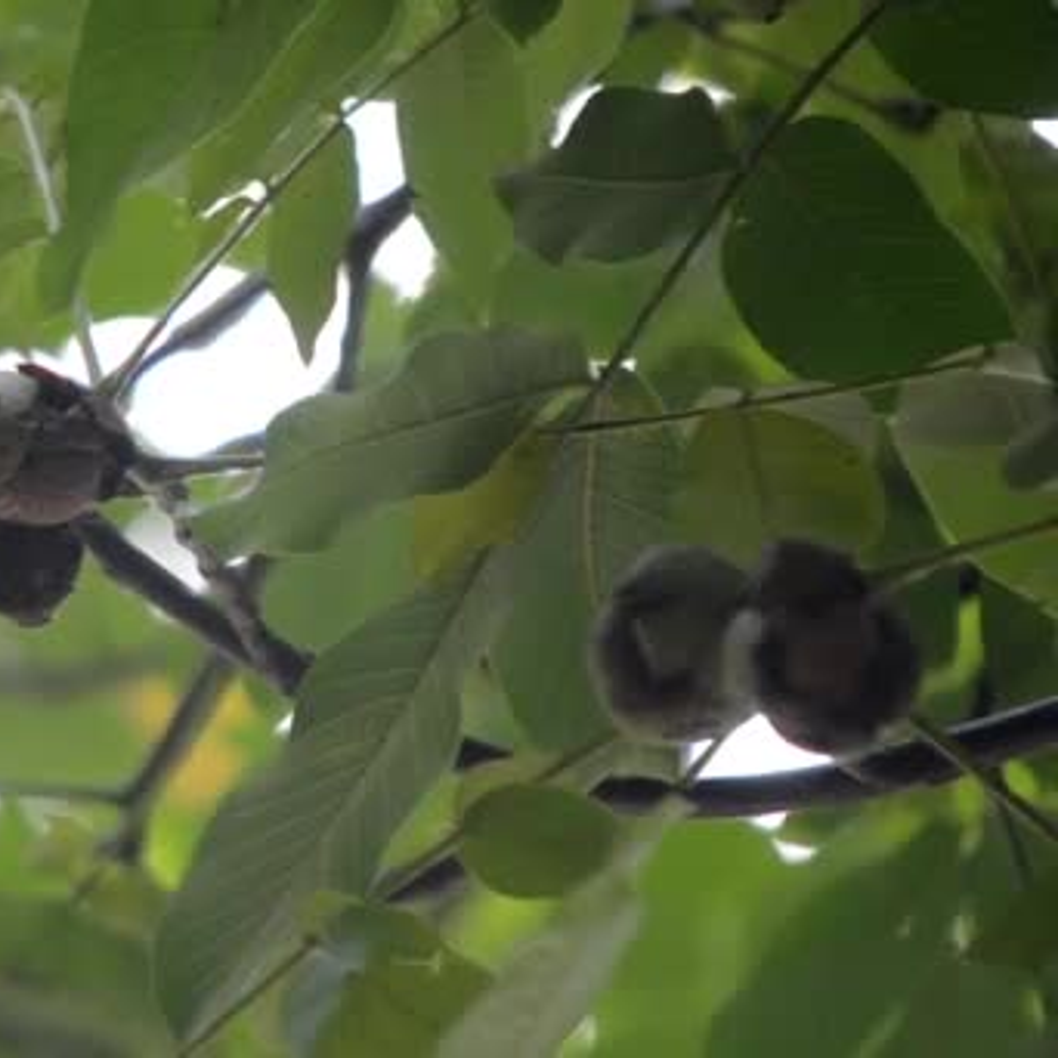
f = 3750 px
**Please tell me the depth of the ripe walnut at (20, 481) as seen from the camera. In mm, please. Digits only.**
836

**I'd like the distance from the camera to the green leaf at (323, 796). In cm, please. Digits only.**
82.5

